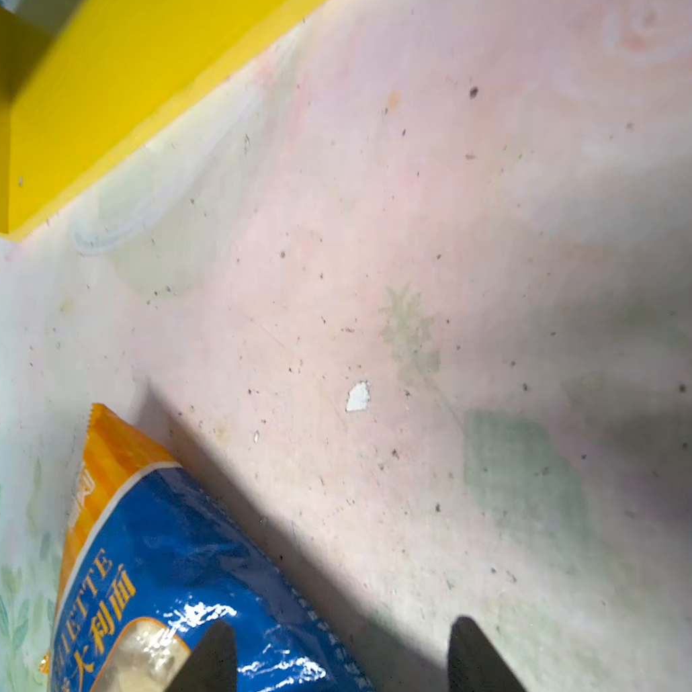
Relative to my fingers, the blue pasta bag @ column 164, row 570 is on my left.
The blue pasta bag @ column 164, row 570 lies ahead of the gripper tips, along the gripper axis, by 6 centimetres.
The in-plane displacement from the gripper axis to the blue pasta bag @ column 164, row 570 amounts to 6 centimetres left and 5 centimetres down.
